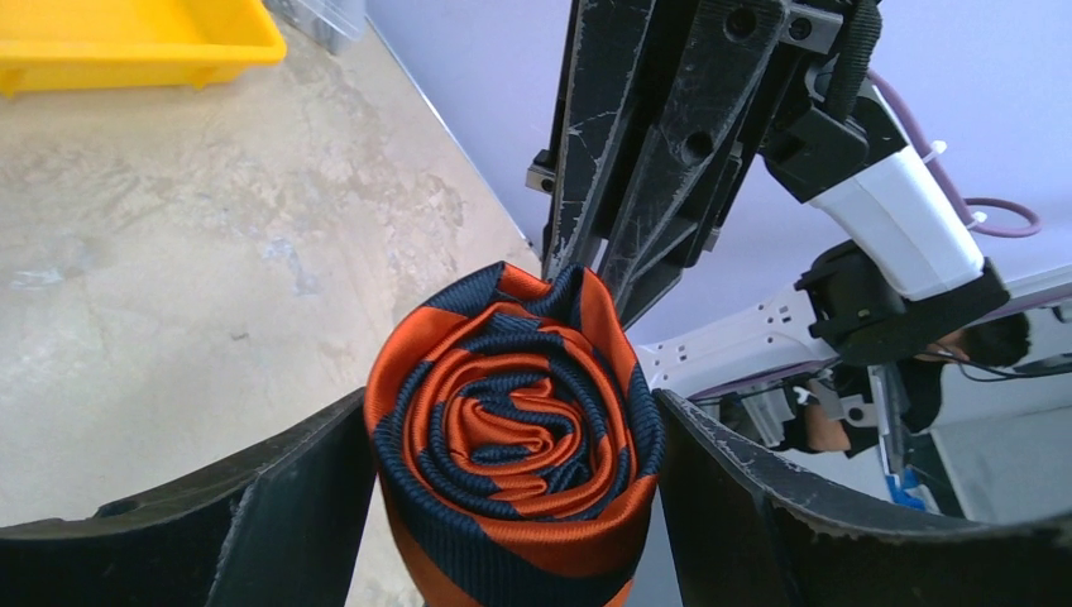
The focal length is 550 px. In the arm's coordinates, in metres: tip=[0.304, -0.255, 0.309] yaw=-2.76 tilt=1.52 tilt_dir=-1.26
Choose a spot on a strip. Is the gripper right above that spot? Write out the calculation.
Strip: pixel (511, 416)
Spot straight below the gripper: (98, 552)
Error right in the picture ≈ -0.019 m, after correcting for the viewing angle (in raw pixels, the point is right of the landing spot)
Error up in the picture ≈ -0.018 m, after correcting for the viewing angle (in raw pixels, the point is above the landing spot)
Picture right, in the arm's axes = (cos(yaw), sin(yaw)) = (cos(-2.76), sin(-2.76)) = (-0.928, -0.372)
Picture up, in the arm's axes = (-sin(yaw), cos(yaw)) = (0.372, -0.928)
Move = error right * picture right + error up * picture up = -0.019 * (-0.928, -0.372) + (-0.018) * (0.372, -0.928) = (0.011, 0.024) m
Goal = tip + move = (0.304, -0.255) + (0.011, 0.024) = (0.315, -0.231) m
Length of the move = sqrt(0.011^2 + 0.024^2) = 0.026 m
Lined up (within 0.02 m)? 0.026 >= 0.02, so no
